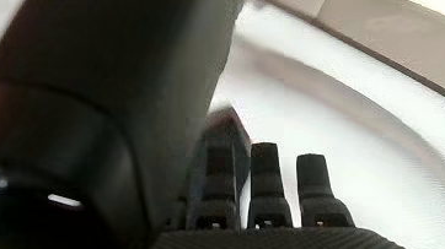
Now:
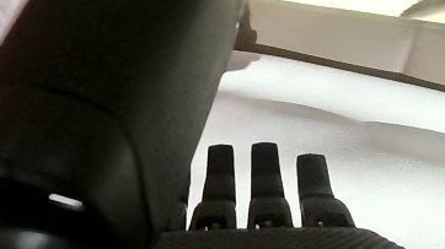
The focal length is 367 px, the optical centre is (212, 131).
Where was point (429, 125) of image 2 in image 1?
[301, 59]
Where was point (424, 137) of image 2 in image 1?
[291, 67]
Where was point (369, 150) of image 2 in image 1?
[241, 66]
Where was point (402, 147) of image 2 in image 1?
[268, 70]
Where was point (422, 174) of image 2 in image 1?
[272, 92]
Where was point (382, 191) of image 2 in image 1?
[238, 100]
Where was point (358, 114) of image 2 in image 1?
[249, 38]
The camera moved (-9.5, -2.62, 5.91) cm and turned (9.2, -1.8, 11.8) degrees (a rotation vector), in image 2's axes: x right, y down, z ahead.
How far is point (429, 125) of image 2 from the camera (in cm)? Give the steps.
Same point in image 1: (301, 59)
Lens distortion: small
Corrected for the turn = (301, 59) rotated by (-9.2, 1.8, -11.8) degrees = (301, 101)
Parallax in x = 301 - 429 = -128 px
Pixels from centre = 301 - 212 = 89 px
Depth = (focal length · move right - pixels from centre · move ahead) / parallax = (367 · (-9.5) - 89 · 5.91) / (-128) = (-3486.5 - 525.99) / (-128) = -4012.49 / (-128) = 31.3 cm
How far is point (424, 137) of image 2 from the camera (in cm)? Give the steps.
Same point in image 1: (291, 67)
Lens distortion: small
Corrected for the turn = (291, 67) rotated by (-9.2, 1.8, -11.8) degrees = (293, 110)
Parallax in x = 293 - 424 = -131 px
Pixels from centre = 293 - 212 = 81 px
Depth = (focal length · move right - pixels from centre · move ahead) / parallax = (367 · (-9.5) - 81 · 5.91) / (-131) = (-3486.5 - 478.71) / (-131) = -3965.21 / (-131) = 30.3 cm
